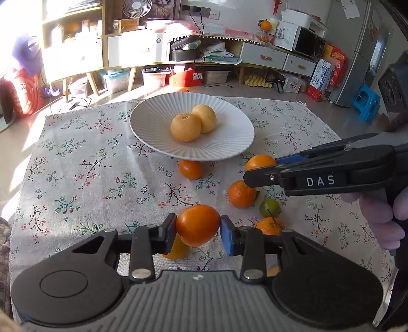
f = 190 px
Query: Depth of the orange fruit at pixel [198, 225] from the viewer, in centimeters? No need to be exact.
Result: 13 centimetres
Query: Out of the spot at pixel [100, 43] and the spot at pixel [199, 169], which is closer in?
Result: The spot at pixel [199, 169]
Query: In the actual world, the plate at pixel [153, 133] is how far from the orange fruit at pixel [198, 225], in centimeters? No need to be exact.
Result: 21 centimetres
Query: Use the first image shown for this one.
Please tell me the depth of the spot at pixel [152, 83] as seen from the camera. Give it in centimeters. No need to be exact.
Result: 115 centimetres
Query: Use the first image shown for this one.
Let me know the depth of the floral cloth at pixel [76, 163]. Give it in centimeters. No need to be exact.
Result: 26 centimetres
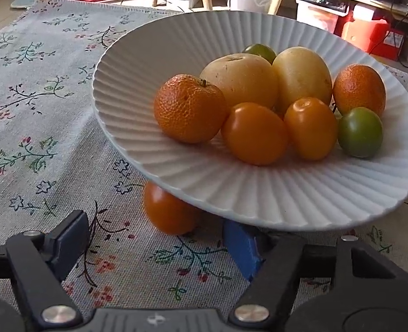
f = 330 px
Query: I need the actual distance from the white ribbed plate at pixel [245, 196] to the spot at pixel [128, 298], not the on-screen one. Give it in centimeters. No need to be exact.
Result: 7 centimetres
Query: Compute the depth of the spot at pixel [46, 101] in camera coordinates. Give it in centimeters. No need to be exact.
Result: 21 centimetres
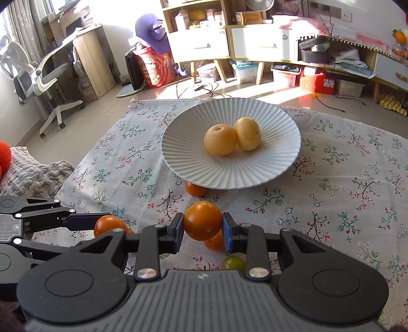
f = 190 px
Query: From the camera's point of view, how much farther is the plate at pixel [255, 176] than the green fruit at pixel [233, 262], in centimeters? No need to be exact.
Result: 5 centimetres
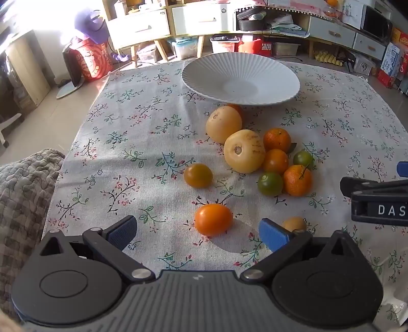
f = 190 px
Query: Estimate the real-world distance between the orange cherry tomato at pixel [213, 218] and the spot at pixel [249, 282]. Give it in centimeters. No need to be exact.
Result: 12 centimetres
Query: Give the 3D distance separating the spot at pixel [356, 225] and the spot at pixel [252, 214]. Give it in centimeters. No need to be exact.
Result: 14 centimetres
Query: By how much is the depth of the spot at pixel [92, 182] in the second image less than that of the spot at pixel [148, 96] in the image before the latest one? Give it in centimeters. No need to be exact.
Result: 110 centimetres
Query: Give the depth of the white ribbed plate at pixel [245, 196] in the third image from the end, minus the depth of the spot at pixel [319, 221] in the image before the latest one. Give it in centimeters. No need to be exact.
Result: -6 centimetres
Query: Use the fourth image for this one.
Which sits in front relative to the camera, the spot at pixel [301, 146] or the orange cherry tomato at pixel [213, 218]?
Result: The orange cherry tomato at pixel [213, 218]
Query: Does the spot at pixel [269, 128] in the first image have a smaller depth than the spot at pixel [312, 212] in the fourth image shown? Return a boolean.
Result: False
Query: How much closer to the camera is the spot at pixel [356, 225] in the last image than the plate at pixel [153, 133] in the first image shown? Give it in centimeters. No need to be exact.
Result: 13 centimetres
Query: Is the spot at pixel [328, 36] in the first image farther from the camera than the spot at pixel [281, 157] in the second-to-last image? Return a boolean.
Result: True
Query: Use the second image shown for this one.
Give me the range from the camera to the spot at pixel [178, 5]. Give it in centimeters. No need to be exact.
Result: 114 centimetres
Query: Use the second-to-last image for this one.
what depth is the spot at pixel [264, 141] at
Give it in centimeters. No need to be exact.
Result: 29 centimetres
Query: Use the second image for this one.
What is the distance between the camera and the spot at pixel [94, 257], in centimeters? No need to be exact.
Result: 15 centimetres
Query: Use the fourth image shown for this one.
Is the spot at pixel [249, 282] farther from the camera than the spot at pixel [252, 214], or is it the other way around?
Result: The spot at pixel [252, 214]
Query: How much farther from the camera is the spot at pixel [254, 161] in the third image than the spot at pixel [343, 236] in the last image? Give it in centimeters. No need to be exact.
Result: 19 centimetres
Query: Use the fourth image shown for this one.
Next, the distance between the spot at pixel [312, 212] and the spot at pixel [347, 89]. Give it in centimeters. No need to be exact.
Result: 39 centimetres
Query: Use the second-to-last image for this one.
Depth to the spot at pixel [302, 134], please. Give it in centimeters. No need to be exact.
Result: 30 centimetres
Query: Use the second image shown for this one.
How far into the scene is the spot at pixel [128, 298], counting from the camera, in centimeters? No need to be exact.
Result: 13 centimetres
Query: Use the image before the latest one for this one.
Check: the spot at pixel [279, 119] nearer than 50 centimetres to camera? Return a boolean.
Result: True
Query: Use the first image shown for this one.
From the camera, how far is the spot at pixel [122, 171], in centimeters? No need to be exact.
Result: 26 centimetres
